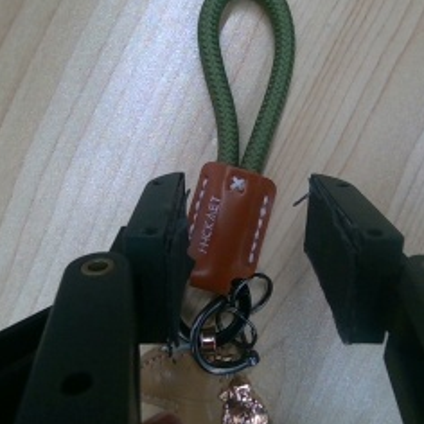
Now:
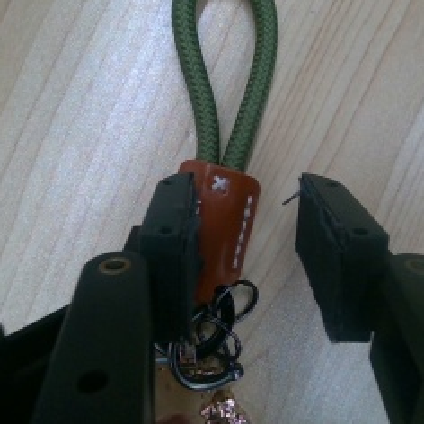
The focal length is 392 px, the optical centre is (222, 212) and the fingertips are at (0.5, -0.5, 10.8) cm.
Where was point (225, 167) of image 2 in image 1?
[243, 169]
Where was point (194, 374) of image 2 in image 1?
[214, 360]
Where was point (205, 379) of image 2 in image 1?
[224, 365]
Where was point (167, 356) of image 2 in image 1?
[189, 342]
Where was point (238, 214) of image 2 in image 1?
[254, 213]
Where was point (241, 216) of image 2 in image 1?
[257, 215]
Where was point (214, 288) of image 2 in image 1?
[231, 280]
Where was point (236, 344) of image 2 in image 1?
[252, 331]
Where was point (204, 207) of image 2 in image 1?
[222, 205]
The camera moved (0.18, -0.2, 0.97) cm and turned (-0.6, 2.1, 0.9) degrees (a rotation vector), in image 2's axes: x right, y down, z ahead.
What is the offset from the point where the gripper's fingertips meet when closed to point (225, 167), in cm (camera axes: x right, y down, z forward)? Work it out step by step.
In image 1: (243, 169)
Lens distortion: small
Without the rotation = (243, 169) rotated by (0.6, -2.1, -0.9) degrees = (228, 165)
Parallax in x = 228 − 225 = 3 px, too small to triangulate
Depth by eye ≈ 11.3 cm
Right of the camera = (x − centre x) × depth ÷ focal length = (225 − 222) × 11.3 ÷ 392 = 0.1 cm
Down from the camera = (y − centre y) × depth ÷ focal length = (167 − 212) × 11.3 ÷ 392 = -1.3 cm
From the fingertips = (right, down, depth) − fingertips = (0.1, -1.3, 11.3) − (0.5, -0.5, 10.8) = (-0.4, -0.8, 0.5) cm
Between the fingers? maybe
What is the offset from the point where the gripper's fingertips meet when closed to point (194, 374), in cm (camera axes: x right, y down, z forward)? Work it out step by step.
In image 1: (214, 360)
Lens distortion: small
Without the rotation = (214, 360) rotated by (0.6, -2.1, -0.9) degrees = (202, 356)
Parallax in y = 356 − 374 = -18 px
Pixels from centre = 356 − 212 = 144 px
Depth = (focal length × move down − pixels from centre × move ahead) ÷ parallax = (392 × (-0.2) − 144 × 0.97) ÷ (-18) = (-78.4 − 139.68) ÷ (-18) = -218.08 ÷ (-18) = 12.1 cm
Right of the camera = (x − centre x) × depth ÷ focal length = (194 − 222) × 12.1 ÷ 392 = -0.9 cm
Down from the camera = (y − centre y) × depth ÷ focal length = (374 − 212) × 12.1 ÷ 392 = 5.0 cm
From the fingertips = (right, down, depth) − fingertips = (-0.9, 5.0, 12.1) − (0.5, -0.5, 10.8) = (-1.4, 5.5, 1.3) cm
Between the fingers? no
